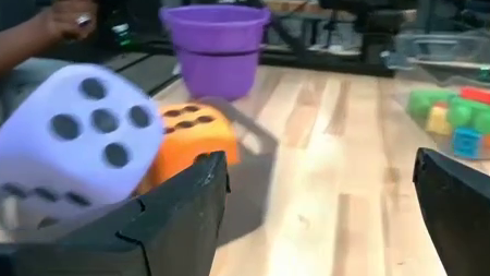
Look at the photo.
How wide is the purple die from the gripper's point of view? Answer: 3.1 inches
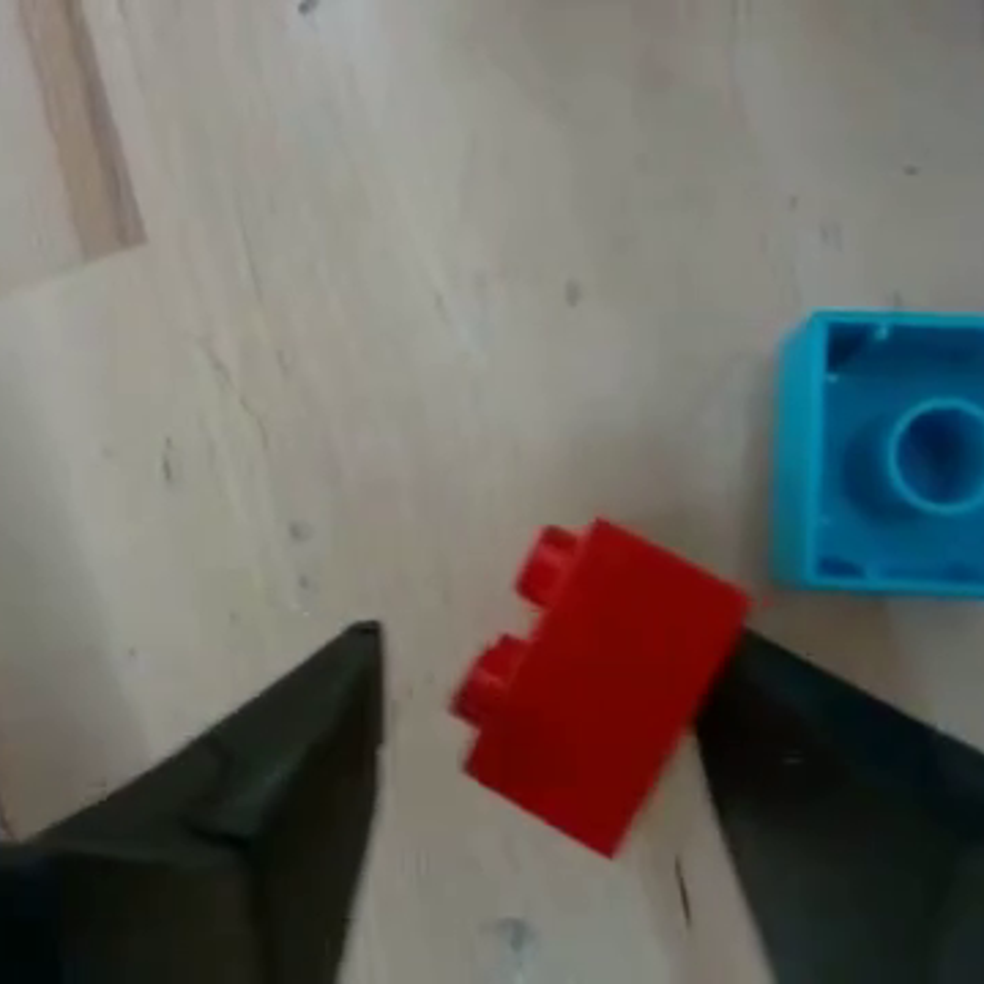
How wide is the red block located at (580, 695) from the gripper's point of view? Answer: 0.7 inches
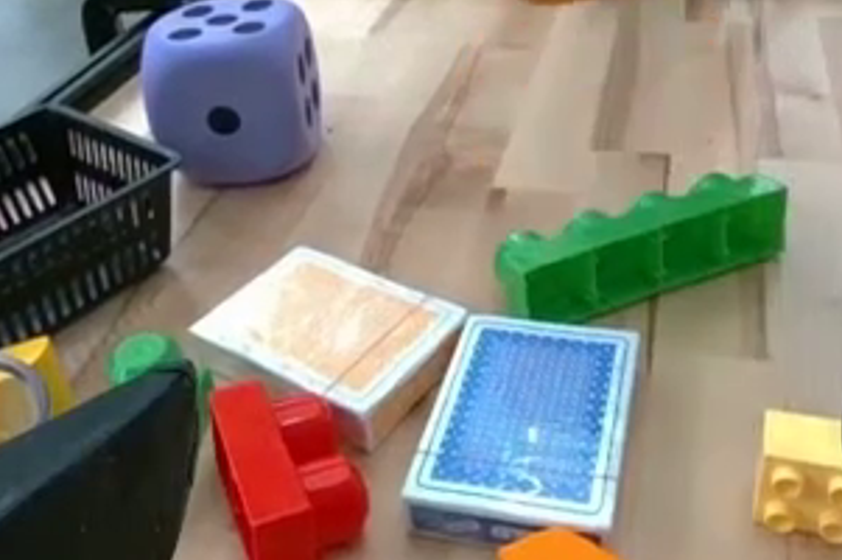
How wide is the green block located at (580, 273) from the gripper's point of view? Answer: 1.5 inches
